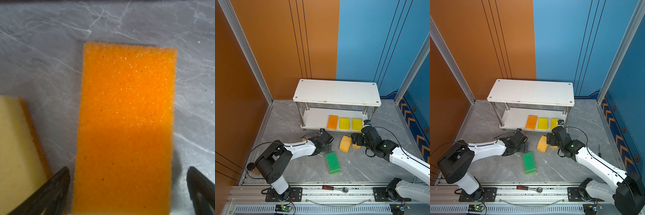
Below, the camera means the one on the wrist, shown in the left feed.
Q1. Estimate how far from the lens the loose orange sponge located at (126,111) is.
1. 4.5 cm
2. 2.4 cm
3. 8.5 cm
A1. 3

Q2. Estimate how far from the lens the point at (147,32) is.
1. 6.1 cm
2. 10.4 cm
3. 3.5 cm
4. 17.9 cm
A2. 2

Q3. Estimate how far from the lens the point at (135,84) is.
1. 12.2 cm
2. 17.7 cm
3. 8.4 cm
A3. 3

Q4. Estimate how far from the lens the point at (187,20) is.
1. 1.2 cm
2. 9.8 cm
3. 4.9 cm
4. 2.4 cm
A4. 2

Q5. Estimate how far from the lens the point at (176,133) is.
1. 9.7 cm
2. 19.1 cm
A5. 1

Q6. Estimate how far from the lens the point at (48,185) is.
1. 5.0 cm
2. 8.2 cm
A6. 2

